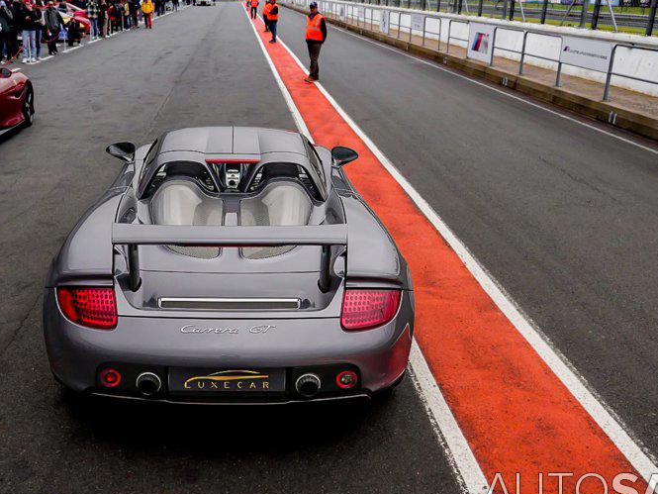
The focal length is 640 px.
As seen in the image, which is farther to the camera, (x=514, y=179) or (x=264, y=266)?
(x=514, y=179)

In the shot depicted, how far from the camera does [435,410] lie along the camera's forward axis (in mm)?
3566

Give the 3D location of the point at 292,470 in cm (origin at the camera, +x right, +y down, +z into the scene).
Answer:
(-17, 105, 299)

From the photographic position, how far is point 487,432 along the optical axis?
3.43 meters

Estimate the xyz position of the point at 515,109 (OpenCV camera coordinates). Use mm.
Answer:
(3687, -2758, 13466)

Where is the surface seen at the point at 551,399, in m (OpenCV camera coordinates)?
(1.24, 0.86, 3.78)

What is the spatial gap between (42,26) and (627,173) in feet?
59.9

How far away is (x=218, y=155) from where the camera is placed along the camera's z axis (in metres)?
3.96

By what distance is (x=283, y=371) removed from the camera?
108 inches

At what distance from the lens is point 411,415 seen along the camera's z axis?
3500mm

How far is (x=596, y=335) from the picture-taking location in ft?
14.9

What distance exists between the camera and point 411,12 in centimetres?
2765

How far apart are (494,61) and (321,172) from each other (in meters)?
16.8

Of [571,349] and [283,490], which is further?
[571,349]

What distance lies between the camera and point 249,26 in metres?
39.8

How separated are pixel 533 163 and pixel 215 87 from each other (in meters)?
8.58

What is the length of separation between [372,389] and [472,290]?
237cm

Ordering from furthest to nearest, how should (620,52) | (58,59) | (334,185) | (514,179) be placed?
(58,59), (620,52), (514,179), (334,185)

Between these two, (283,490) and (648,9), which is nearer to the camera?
(283,490)

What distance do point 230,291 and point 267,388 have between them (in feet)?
1.52

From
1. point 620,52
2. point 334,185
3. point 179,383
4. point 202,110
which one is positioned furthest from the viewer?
point 620,52

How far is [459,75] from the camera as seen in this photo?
18466 millimetres

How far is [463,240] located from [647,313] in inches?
67.4
